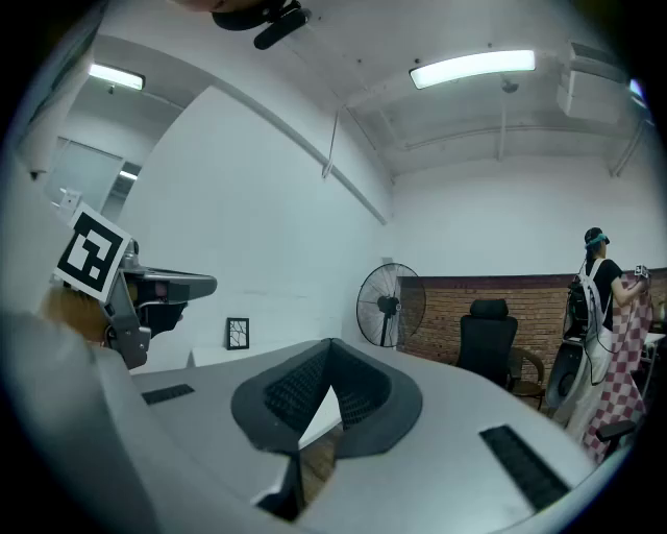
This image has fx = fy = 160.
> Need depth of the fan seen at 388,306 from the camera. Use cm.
133.9cm, roughly.
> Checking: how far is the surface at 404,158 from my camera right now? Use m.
Estimated at 2.039m.
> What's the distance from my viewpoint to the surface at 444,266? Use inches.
Somewhere near 64.1in.
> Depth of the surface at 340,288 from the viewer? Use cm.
Maybe 128.9cm.
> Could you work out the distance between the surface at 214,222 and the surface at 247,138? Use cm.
Close to 54.6cm.
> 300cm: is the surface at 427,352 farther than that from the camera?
No
